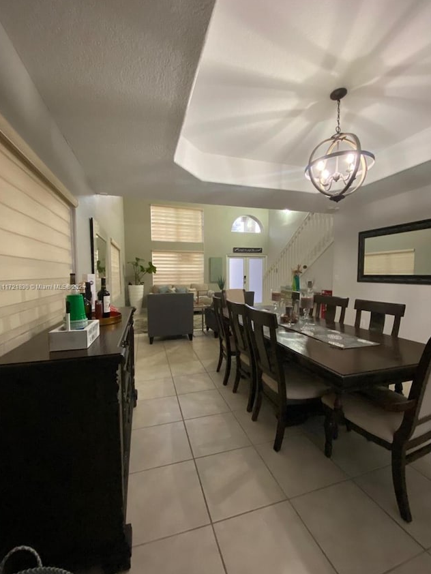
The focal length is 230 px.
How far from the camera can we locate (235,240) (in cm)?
881

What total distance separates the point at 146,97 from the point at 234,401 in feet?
8.58

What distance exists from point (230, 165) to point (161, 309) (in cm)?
263

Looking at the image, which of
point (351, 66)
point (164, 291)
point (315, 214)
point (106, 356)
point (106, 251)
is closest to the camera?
point (106, 356)

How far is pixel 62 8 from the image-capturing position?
1002mm

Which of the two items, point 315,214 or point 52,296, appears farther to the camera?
point 315,214

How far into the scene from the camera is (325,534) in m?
1.15

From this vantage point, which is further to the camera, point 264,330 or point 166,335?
point 166,335

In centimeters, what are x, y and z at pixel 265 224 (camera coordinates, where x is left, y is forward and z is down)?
(-190, 887, -236)

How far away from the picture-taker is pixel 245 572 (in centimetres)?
100

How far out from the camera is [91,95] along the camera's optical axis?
151 cm

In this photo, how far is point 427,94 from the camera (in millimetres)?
2079

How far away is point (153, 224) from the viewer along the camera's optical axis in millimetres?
8060

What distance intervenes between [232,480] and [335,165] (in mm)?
2854

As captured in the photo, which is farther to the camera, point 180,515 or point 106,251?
point 106,251

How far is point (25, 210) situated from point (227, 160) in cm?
256

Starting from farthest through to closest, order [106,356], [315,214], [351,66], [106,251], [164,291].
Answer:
[164,291], [315,214], [106,251], [351,66], [106,356]

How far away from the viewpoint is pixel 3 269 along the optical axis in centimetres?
100

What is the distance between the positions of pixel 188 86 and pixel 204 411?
2510 mm

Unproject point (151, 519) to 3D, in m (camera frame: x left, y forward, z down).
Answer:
(0.34, 1.22, 1.22)

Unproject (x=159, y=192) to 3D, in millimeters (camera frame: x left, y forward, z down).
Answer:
(824, 3473, -1399)

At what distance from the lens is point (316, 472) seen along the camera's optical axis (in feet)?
4.93

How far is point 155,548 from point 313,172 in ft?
9.44
